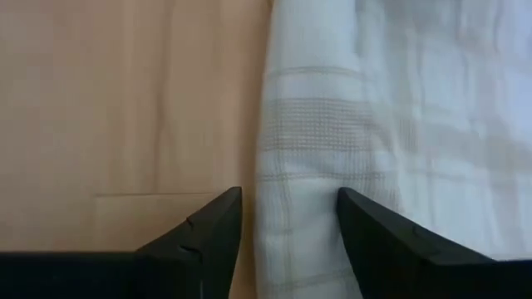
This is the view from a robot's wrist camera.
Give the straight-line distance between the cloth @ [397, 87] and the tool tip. 8.6 cm
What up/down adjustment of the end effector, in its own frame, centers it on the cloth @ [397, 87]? up by 3.7 cm
